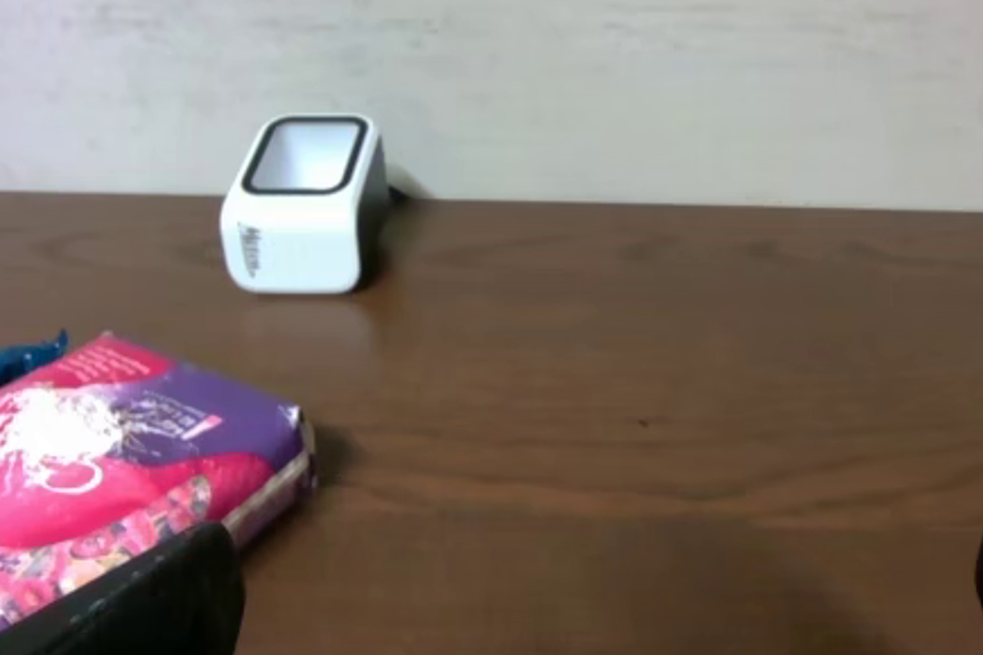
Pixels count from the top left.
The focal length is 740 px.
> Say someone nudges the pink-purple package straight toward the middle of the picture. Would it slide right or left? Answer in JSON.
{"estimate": "right"}
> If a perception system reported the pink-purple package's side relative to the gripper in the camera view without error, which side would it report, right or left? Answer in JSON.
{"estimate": "left"}
